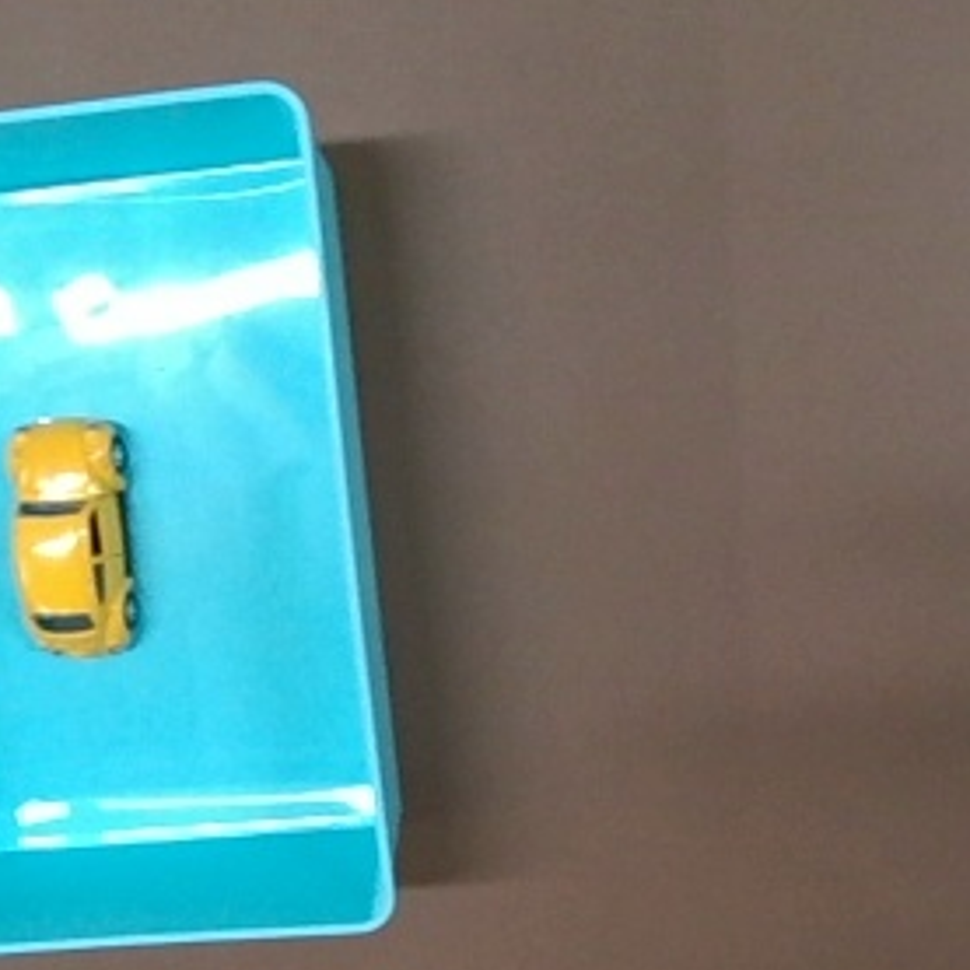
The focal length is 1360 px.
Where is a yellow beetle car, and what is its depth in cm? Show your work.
Location: (68, 460)
Opposite edges: (63, 422), (77, 656)
Apparent size = sqrt((77 - 63)^2 + (656 - 422)^2) = 234 px
True size: about 10.2 cm
Depth = focal length * true size / apparent size = 1360 * 10.2 / 234 = 59.3 cm
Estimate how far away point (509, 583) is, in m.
0.614
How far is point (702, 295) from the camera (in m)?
0.587
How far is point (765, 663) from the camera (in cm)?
61.8
